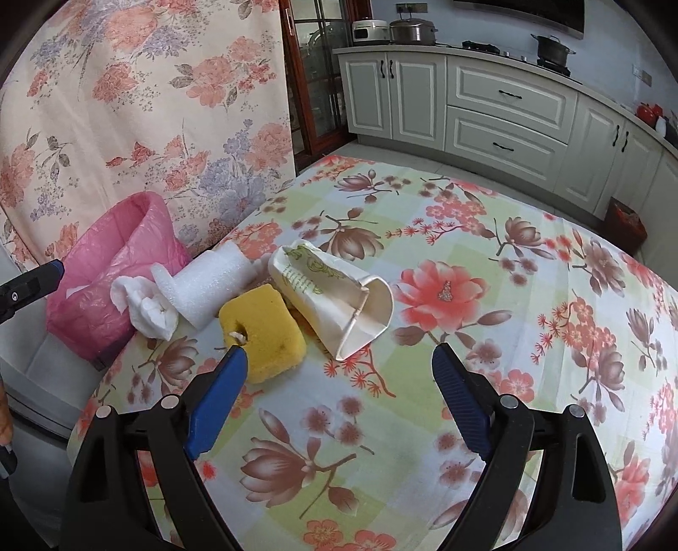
Question: Between the spot at (413, 218) and the crushed paper cup near (331, 297), which is nearer the lens?
Answer: crushed paper cup near (331, 297)

Question: Am I right that the spot at (393, 235) is closer to the camera than the spot at (200, 405), or not? Yes or no?
Answer: No.

Question: Between the spot at (252, 86) and the spot at (324, 293), what's closest to the camera?
Answer: spot at (324, 293)

Question: Depth reading at the spot at (315, 285), in metres? Just the number.
Answer: 0.196

Question: Tell me how far into the scene the spot at (207, 354) sits, measured from the camera. (in metres) Just the number.
Answer: 0.203

